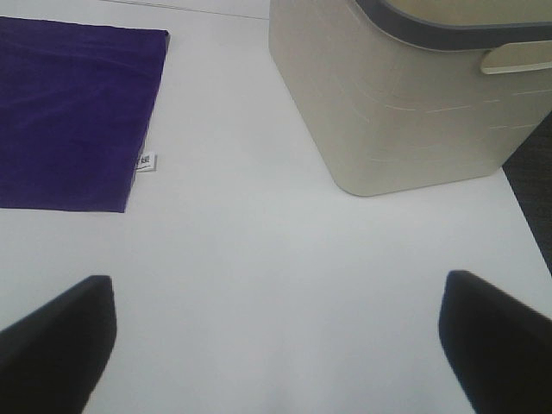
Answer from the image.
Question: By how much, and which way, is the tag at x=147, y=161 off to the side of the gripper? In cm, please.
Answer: left by 13.0 cm

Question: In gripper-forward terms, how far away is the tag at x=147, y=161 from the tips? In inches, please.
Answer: about 13.4 in

